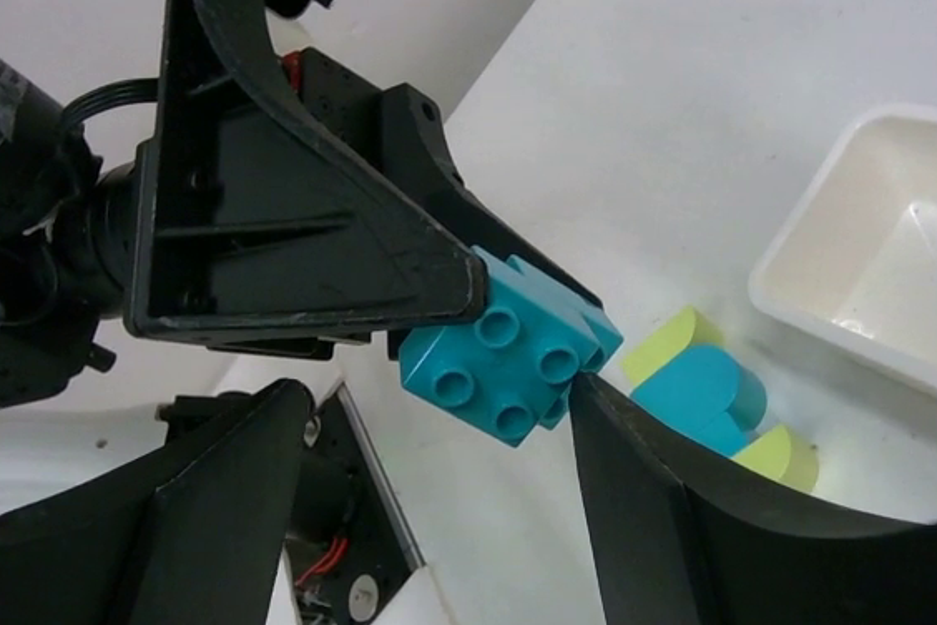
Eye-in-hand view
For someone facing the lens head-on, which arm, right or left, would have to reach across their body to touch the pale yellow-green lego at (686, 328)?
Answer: right
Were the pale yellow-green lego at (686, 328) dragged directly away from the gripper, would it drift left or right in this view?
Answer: right
